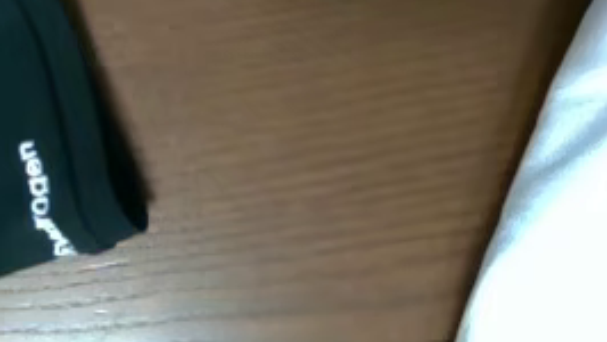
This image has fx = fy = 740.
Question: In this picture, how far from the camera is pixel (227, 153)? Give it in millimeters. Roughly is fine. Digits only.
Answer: 274

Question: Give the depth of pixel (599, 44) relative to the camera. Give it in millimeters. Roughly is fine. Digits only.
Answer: 261

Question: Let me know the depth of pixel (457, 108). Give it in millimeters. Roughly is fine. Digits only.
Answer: 285

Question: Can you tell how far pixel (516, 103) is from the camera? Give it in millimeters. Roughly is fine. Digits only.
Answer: 288

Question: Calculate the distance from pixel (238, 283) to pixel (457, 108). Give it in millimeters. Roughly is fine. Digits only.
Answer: 104

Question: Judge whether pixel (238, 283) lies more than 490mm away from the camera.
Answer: No.

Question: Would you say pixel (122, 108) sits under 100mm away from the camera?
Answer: No.

